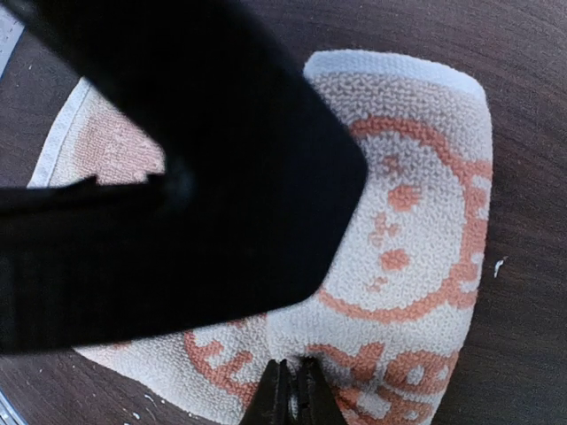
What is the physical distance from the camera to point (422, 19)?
104mm

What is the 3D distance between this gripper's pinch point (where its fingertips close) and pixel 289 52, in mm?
124

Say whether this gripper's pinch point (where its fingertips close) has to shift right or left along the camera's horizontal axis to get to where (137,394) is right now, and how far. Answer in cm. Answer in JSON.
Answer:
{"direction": "left", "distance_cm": 7.6}

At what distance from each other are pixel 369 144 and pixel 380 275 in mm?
31

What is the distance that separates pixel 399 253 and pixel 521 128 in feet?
0.271

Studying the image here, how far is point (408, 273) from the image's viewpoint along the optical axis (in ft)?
0.216

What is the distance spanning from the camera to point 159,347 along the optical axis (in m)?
0.092

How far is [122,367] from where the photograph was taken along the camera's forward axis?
0.300 ft

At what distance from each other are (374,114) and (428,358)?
62 mm

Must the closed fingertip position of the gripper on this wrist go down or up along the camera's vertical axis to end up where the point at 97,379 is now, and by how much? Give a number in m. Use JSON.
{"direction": "down", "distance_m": 0.038}

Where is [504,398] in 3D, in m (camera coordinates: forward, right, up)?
(0.081, 0.085, -0.074)

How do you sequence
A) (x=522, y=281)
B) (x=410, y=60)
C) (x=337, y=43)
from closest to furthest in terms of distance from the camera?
(x=410, y=60)
(x=522, y=281)
(x=337, y=43)

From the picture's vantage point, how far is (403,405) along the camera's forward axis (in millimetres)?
70

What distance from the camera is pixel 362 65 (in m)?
0.062

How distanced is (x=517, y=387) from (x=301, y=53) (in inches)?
6.46

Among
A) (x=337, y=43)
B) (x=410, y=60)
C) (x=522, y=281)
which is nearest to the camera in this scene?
(x=410, y=60)

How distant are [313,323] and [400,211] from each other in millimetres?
39

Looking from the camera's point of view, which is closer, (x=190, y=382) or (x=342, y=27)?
(x=190, y=382)

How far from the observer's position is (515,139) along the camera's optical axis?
3.59 inches

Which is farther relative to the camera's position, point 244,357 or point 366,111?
point 244,357

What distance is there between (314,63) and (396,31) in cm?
6.9

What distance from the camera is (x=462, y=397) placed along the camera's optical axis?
8.5 centimetres

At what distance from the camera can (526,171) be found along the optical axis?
0.292 ft

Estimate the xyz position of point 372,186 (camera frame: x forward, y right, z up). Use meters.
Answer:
(0.065, 0.019, 0.005)

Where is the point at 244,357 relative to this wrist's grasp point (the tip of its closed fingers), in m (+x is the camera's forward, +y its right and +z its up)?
(0.000, -0.016, 0.005)

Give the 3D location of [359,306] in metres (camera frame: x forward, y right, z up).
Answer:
(0.072, 0.018, -0.024)

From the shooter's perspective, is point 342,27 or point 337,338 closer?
point 337,338
